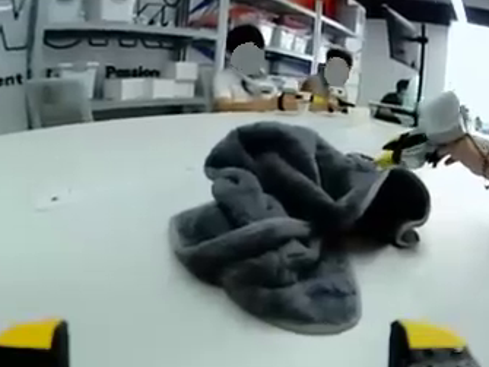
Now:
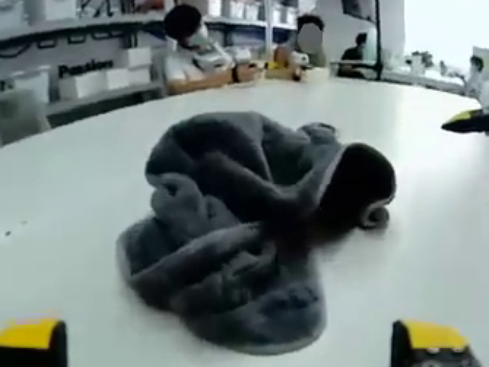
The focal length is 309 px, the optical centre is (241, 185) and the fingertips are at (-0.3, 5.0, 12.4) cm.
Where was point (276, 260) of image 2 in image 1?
[320, 256]
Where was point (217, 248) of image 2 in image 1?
[275, 232]
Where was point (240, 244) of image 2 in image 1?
[293, 234]
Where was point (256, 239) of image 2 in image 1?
[306, 233]
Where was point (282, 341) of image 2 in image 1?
[322, 323]
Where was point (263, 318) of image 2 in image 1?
[308, 300]
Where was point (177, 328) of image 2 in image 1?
[223, 300]
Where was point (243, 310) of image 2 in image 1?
[290, 290]
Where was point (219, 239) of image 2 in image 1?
[278, 224]
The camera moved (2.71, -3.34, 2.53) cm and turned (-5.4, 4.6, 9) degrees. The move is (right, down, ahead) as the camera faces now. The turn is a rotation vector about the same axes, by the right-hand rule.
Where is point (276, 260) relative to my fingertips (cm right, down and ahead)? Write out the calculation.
Same point in image 1: (320, 256)
Lens distortion: small
Corrected for the turn = (320, 256) rotated by (5.4, -4.6, -9) degrees = (301, 214)
Parallax in y = 214 - 260 = -46 px
Pixels from centre = 214 - 185 = 29 px
Depth = (focal length · move down - pixels from centre · move ahead) / parallax = (309 · (-3.34) - 29 · 2.53) / (-46) = (-1032.06 - 73.37) / (-46) = -1105.43 / (-46) = 24.0 cm
Right of the camera ≈ 2.8 cm
Down from the camera ≈ 6.0 cm
From the fingertips = (right, down, depth) - fingertips = (2.8, 6.0, 24.0) - (-0.3, 5.0, 12.4) = (3.1, 1.0, 11.6) cm
Is that point where the fingertips would close? no
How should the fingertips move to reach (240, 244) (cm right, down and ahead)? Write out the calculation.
Same point in image 1: (293, 234)
Lens distortion: small
Corrected for the turn = (293, 234) rotated by (5.4, -4.6, -9) degrees = (272, 198)
Parallax in y = 198 - 244 = -46 px
Pixels from centre = 198 - 185 = 13 px
Depth = (focal length · move down - pixels from centre · move ahead) / parallax = (309 · (-3.34) - 13 · 2.53) / (-46) = (-1032.06 - 32.89) / (-46) = -1064.95 / (-46) = 23.2 cm
Right of the camera = (x - centre x) · depth / focal length = (240 - 241) · 23.2 / 309 = -0.1 cm
Down from the camera = (y - centre y) · depth / focal length = (244 - 185) · 23.2 / 309 = 4.4 cm
From the fingertips = (right, down, depth) - fingertips = (-0.1, 4.4, 23.2) - (-0.3, 5.0, 12.4) = (0.2, -0.6, 10.8) cm
Is that point where the fingertips would close? no
